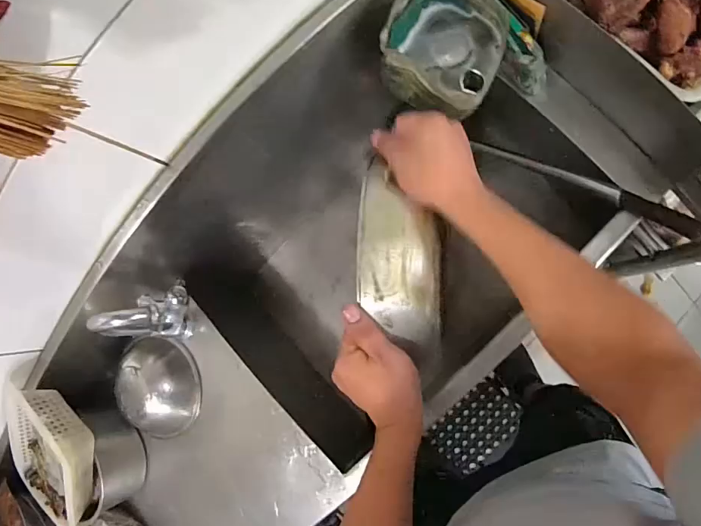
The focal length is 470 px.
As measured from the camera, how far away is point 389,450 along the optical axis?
1.313ft

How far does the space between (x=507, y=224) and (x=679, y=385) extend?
196 millimetres

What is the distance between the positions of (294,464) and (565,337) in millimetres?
395

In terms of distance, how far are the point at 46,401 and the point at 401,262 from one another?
1.563ft

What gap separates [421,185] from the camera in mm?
422

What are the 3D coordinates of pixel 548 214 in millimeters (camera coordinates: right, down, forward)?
(316, -85, 707)

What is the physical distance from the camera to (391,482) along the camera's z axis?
0.384 meters

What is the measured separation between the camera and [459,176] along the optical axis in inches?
16.18

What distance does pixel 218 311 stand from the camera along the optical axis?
2.383 ft

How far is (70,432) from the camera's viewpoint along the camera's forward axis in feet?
1.533

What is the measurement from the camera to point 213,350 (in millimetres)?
624

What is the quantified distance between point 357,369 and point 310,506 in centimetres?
26.8

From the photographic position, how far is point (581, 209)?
0.691 meters

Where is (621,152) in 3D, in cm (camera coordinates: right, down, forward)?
(32.5, -14.6, 49.4)

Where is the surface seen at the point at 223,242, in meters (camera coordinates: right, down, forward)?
(-0.192, -0.034, 0.697)

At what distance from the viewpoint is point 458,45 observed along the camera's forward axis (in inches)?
19.16
